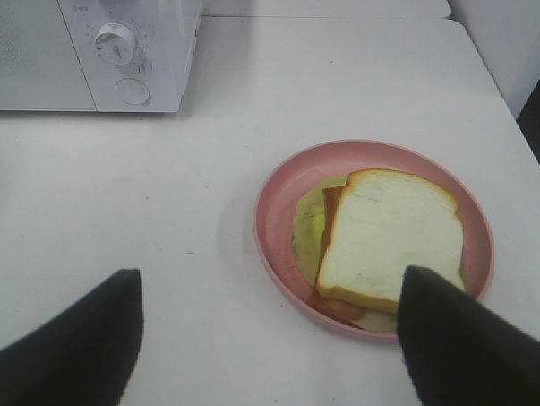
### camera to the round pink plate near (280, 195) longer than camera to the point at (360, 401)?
yes

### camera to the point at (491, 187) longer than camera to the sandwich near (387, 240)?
yes

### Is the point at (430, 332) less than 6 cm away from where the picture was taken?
no

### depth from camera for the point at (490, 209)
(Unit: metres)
It's roughly 0.450 m from the lens.

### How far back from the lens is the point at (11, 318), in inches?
14.7 in.

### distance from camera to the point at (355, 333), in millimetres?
346 mm from the camera.

